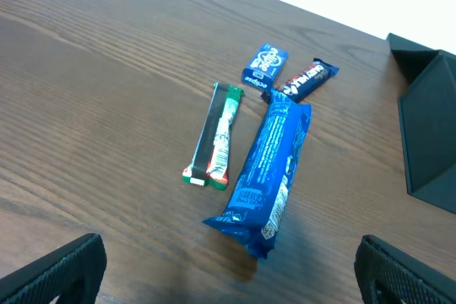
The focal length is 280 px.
[request] Is it correct to say that the dark blue bar sits farther from the camera than the large blue packet at (264, 173)?
[reply] yes
[request] Which answer, left or right, is the mistaken side of the gripper where the dark blue bar sits in the camera view?
[reply] left
[request] To centre the dark blue bar in a zoomed-in view, which direction should the view window pan, left or right?
[reply] right
[request] A gripper starting at the camera moves straight at a fixed speed. Which of the large blue packet at (264, 173) or the dark blue bar takes less time to reach?
[reply] the large blue packet
